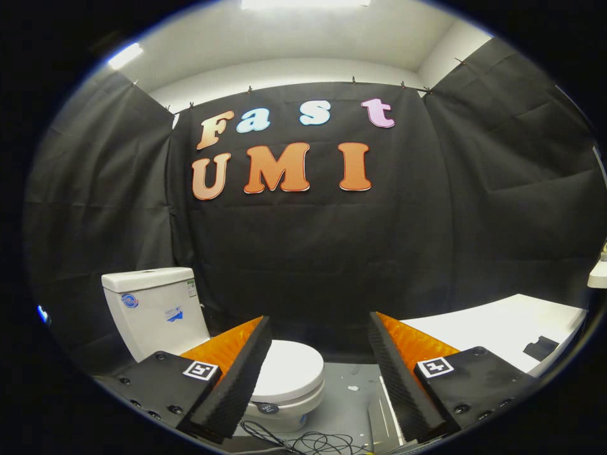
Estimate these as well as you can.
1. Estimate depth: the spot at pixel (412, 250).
113.1 cm.
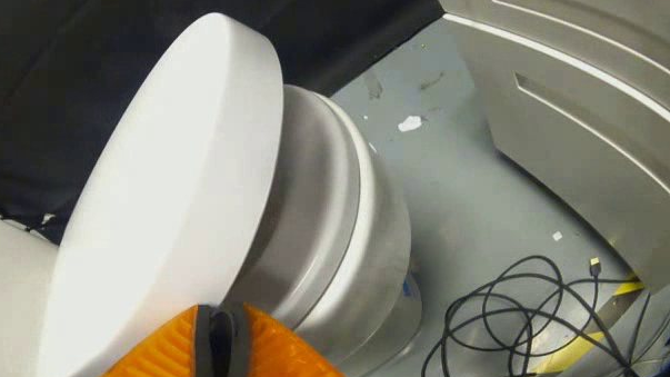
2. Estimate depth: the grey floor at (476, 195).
79.3 cm.
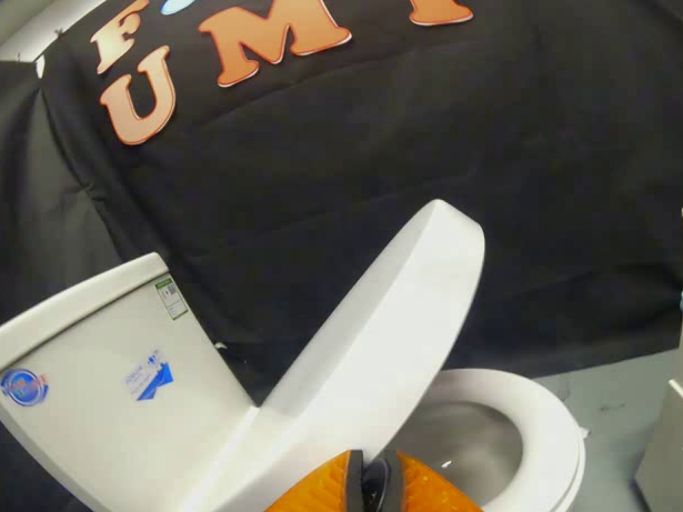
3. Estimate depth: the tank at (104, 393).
39.7 cm.
